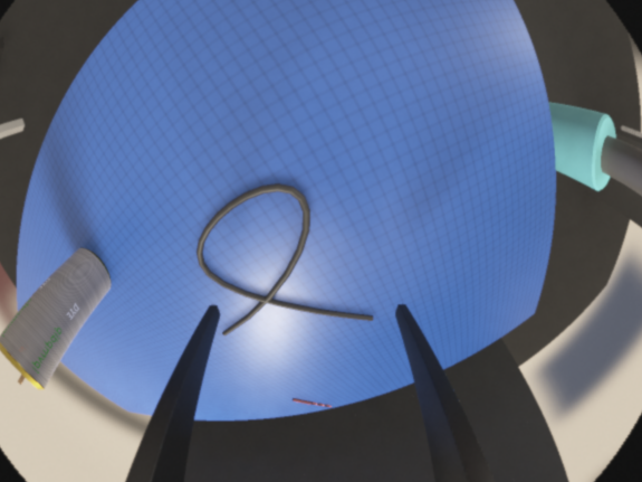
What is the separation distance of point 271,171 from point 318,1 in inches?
4.14

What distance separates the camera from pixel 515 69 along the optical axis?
0.094 meters

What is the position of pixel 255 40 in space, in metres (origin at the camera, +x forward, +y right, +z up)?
(0.089, -0.034, 0.106)

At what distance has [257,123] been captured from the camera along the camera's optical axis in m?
0.113

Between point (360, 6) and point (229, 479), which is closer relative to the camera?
point (360, 6)

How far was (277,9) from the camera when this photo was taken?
80 millimetres

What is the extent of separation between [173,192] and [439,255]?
0.646ft

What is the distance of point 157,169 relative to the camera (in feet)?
0.391

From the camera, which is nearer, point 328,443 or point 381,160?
point 381,160

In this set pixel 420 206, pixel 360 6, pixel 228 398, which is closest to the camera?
pixel 360 6

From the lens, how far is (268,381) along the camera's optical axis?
254 mm

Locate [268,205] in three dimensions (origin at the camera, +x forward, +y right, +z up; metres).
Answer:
(0.139, -0.032, 0.022)

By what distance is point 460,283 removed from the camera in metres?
0.187

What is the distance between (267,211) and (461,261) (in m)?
0.159

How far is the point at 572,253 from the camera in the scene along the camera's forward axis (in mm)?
1362

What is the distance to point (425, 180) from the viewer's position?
0.448 ft

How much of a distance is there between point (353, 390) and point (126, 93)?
0.397 metres
